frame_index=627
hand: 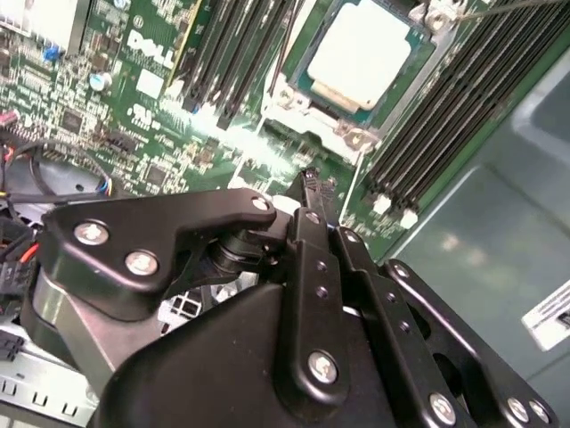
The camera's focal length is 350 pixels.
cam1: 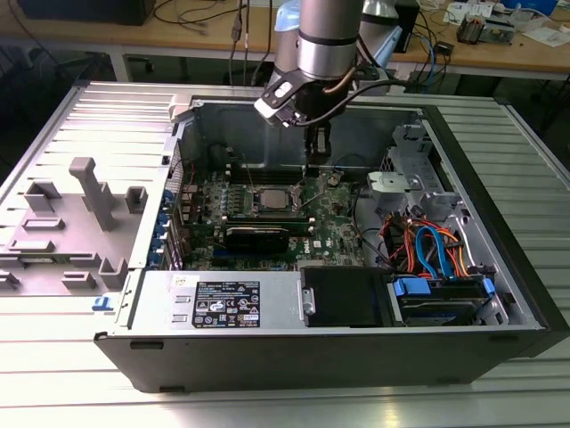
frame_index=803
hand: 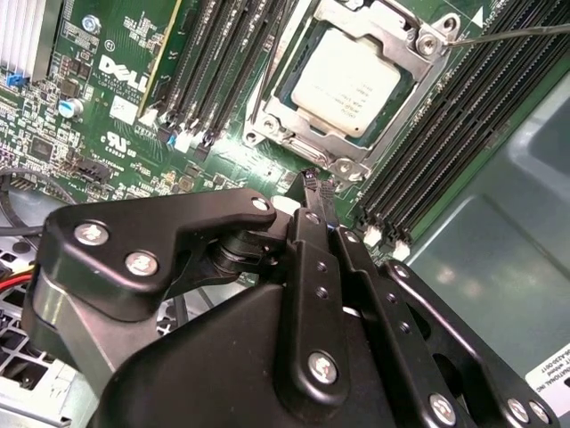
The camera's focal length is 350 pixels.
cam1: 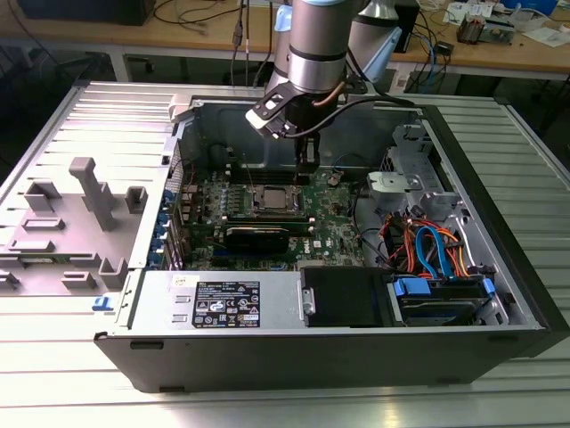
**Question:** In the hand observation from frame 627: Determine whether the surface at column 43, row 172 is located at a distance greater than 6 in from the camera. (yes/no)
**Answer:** Yes

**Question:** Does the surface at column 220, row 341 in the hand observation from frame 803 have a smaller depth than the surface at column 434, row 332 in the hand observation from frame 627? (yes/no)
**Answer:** Yes

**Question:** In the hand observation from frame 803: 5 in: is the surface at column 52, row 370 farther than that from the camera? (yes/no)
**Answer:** Yes

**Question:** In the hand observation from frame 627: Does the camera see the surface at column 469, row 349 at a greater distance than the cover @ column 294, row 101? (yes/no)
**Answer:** No

